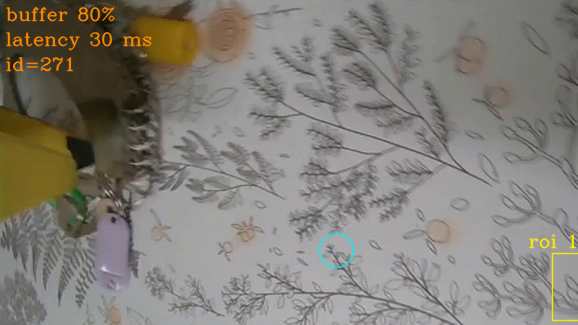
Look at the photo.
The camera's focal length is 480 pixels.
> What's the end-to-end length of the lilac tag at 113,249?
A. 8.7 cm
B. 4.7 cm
B.
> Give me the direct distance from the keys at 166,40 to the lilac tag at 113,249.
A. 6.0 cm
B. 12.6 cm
B.
